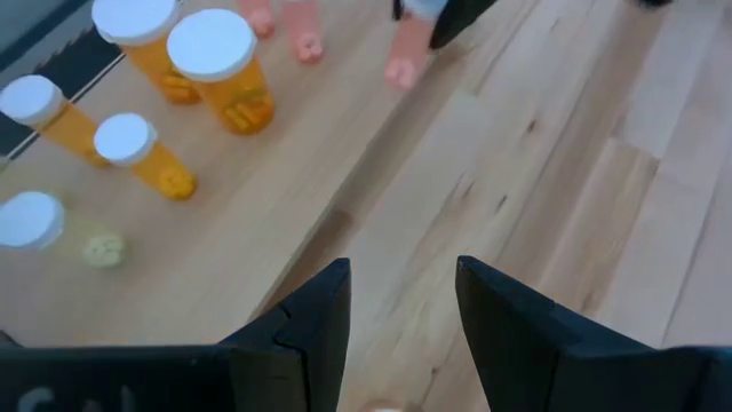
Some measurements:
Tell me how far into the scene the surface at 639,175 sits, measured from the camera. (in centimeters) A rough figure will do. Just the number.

30

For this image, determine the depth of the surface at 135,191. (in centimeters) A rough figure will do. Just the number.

24

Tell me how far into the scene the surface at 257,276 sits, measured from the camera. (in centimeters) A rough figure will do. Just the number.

22

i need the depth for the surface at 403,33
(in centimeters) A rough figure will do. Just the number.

21

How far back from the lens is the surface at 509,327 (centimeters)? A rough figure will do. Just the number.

7

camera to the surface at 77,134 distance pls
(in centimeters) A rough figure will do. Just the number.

21

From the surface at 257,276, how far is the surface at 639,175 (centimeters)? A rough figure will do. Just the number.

30

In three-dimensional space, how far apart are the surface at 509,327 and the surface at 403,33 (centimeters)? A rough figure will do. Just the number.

19

